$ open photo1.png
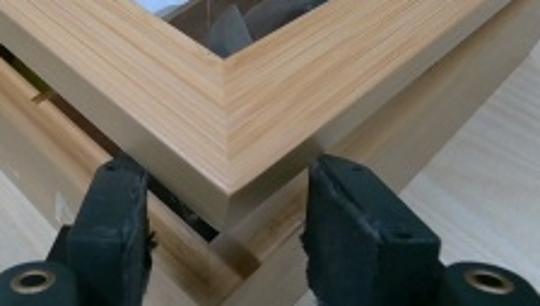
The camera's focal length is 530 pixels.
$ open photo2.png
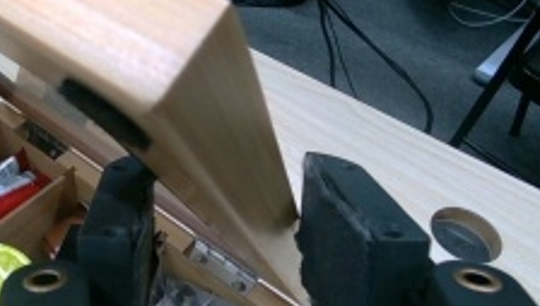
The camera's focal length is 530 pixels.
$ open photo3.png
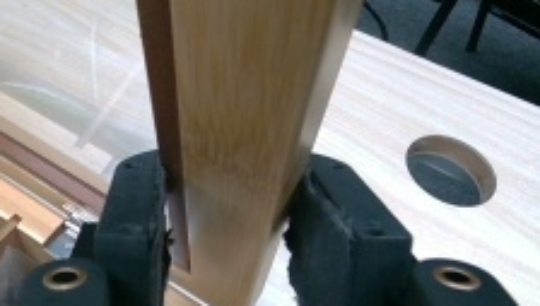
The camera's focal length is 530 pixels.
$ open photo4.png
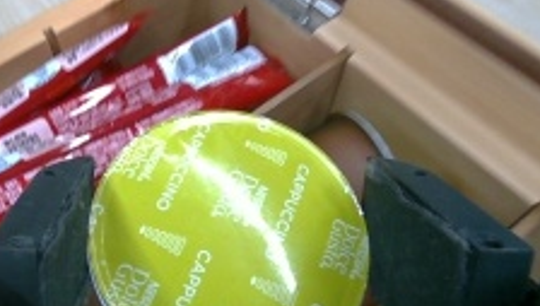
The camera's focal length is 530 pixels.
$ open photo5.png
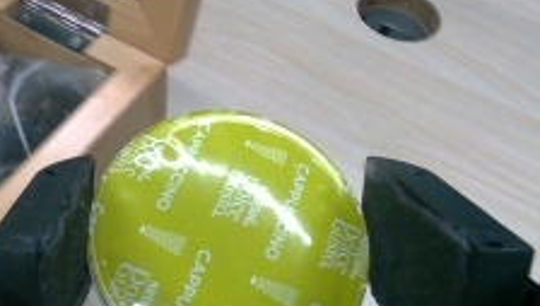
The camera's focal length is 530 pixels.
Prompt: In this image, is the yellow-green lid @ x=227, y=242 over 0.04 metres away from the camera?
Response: Yes

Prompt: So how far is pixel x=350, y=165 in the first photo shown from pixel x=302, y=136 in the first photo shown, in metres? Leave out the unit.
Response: 0.010

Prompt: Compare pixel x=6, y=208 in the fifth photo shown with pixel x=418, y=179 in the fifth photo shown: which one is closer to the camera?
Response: pixel x=418, y=179 in the fifth photo shown

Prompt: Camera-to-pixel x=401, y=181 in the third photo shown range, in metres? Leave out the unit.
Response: 0.303

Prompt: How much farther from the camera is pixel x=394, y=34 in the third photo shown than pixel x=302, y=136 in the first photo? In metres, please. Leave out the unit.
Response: 1.337

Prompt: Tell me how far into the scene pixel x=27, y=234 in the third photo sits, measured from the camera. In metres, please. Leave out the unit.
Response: 0.159

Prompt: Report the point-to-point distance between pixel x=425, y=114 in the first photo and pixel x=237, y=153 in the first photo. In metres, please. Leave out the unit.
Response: 0.102

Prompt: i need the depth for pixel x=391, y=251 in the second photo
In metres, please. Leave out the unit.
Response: 0.074

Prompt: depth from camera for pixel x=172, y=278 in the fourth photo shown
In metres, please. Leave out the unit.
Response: 0.079

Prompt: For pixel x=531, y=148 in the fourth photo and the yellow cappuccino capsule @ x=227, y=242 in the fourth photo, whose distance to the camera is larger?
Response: pixel x=531, y=148 in the fourth photo

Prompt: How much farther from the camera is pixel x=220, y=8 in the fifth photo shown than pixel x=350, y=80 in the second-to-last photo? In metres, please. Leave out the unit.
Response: 0.136

